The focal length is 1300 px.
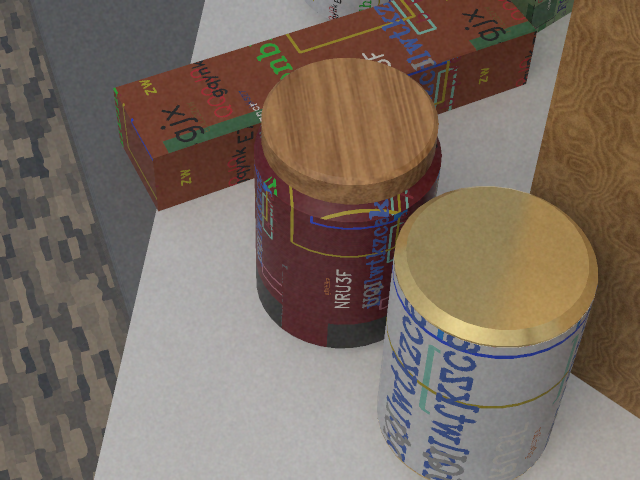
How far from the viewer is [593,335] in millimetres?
542

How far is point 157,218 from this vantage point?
2.029 ft

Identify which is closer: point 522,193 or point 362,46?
point 522,193

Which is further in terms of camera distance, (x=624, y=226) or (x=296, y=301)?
(x=296, y=301)

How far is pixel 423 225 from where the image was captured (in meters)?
0.48

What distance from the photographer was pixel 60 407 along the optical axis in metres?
1.49

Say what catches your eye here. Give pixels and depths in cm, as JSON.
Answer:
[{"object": "can", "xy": [481, 332], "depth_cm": 44.8}]

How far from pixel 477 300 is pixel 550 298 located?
0.03m

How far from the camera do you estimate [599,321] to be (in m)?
0.53

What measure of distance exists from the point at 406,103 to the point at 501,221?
0.07 meters

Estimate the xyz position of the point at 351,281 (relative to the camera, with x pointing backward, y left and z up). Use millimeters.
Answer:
(-530, -13, -17)

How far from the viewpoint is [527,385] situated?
0.47 m

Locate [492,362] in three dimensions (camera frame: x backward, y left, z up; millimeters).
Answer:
(-456, -60, -43)

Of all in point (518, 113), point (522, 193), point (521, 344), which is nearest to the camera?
point (521, 344)

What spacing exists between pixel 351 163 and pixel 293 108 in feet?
0.12

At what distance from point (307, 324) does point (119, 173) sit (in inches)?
5.54

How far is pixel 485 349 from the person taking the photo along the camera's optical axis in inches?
17.74

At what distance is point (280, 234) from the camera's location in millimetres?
523
